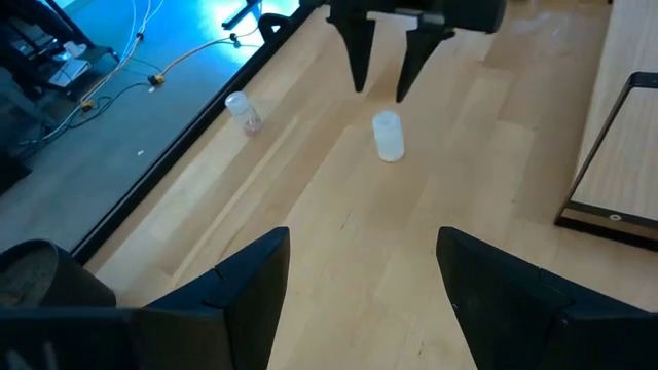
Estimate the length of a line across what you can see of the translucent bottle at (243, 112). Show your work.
True size ~ 6.8 cm
Opposite edges: (232, 94), (255, 132)
Apparent size = sqrt((255 - 232)**2 + (132 - 94)**2) = 44 px
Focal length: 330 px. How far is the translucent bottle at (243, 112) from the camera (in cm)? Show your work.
Distance from the camera = focal length * true size / apparent size = 330 * 6.8 / 44 = 51.0 cm
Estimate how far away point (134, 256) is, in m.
0.446
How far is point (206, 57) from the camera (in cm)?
280.4
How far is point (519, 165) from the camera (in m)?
0.376
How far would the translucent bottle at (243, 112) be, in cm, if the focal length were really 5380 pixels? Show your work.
Distance from the camera = focal length * true size / apparent size = 5380 * 6.8 / 44 = 831.5 cm
